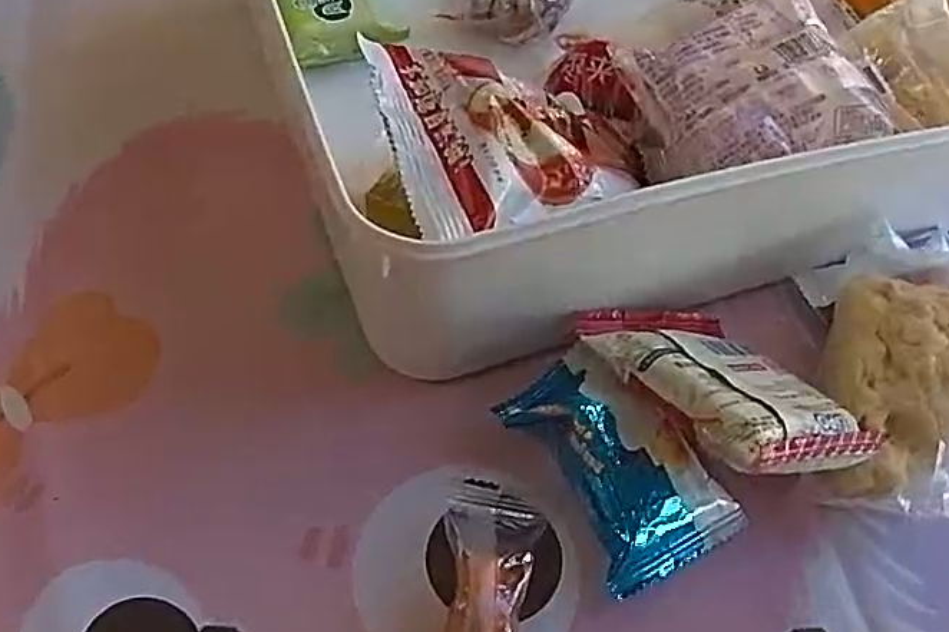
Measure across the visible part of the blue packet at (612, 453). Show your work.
True size ≈ 7.1 cm
Endpoints: (556, 366), (684, 565)
Size in the image = √((684 - 556)² + (565 - 366)²) = 237 px
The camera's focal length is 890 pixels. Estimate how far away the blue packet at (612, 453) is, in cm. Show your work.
Distance from the camera = focal length × true size / size in the image = 890 × 7.1 / 237 = 26.7 cm
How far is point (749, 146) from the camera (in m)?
0.26
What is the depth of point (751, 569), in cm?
26.8
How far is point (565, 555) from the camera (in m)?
0.27
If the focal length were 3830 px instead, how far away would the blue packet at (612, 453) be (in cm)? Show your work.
Distance from the camera = focal length × true size / size in the image = 3830 × 7.1 / 237 = 114.7 cm
